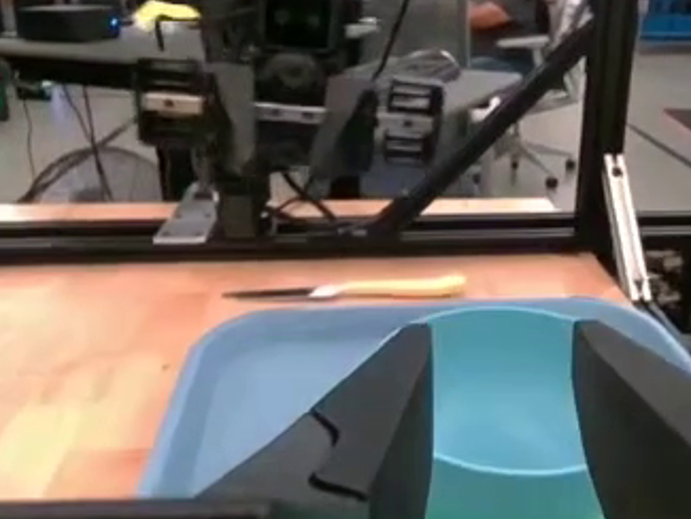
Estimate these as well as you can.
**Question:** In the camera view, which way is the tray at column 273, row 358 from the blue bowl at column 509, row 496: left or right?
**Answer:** Left.

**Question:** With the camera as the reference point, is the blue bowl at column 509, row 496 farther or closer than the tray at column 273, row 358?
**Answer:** Closer.

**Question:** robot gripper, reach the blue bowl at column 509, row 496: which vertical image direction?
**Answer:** Down.

